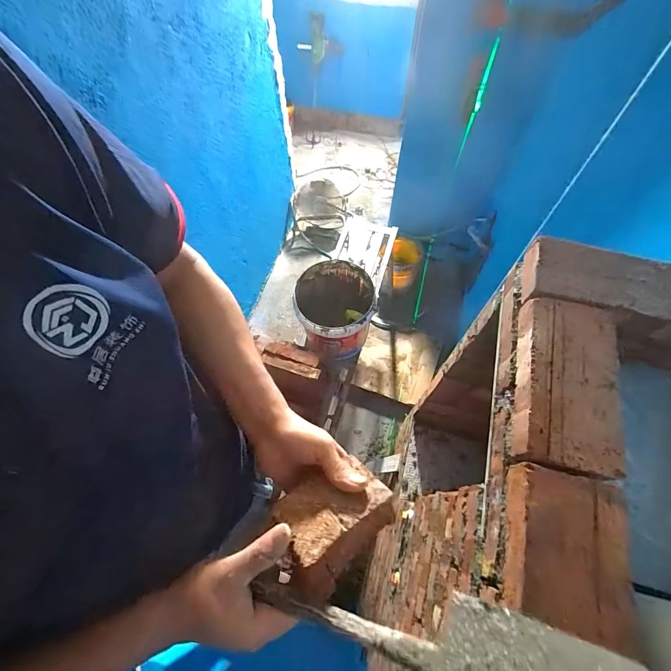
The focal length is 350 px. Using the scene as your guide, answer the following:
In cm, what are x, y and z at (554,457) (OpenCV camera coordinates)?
(24.2, 13.5, 38.4)

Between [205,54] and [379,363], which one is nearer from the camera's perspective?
[205,54]

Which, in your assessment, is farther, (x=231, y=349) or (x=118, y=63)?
(x=118, y=63)

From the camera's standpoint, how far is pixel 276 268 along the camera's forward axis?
8.983 feet

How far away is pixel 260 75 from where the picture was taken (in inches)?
70.42

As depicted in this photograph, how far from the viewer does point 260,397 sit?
38.9cm

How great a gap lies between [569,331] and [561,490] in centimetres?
19.7

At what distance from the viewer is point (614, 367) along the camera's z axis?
0.42 m

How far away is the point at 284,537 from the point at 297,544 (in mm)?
14

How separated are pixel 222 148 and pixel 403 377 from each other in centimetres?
158.6

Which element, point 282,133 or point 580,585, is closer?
point 580,585

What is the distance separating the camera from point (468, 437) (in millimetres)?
1238

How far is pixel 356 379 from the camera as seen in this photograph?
7.248 feet

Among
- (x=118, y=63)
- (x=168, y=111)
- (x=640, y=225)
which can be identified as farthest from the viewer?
(x=168, y=111)

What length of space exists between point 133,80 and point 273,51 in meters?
1.07

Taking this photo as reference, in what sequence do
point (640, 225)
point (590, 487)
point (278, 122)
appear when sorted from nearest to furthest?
point (590, 487) < point (640, 225) < point (278, 122)

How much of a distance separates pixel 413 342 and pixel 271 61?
5.873ft

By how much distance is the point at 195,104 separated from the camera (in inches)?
52.16

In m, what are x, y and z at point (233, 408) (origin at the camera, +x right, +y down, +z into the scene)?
(-0.115, 0.082, 0.393)

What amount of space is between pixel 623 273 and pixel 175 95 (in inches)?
56.66

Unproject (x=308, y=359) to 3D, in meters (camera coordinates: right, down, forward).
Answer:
(-0.094, 0.084, 1.215)

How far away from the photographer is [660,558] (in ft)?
1.49

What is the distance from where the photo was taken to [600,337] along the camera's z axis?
0.45 m
